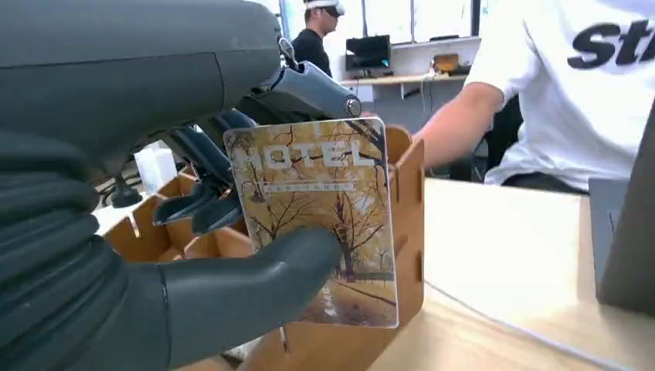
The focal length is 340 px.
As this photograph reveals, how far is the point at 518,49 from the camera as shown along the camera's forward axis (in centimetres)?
66.7

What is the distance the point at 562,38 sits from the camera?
2.116 ft

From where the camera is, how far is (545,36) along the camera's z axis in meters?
0.65

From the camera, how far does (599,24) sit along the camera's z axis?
2.000ft

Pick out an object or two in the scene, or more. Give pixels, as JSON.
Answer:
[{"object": "hotel key card", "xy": [320, 217]}]

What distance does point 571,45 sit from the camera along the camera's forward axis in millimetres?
641

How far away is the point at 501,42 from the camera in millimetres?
676

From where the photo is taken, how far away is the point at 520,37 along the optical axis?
666mm
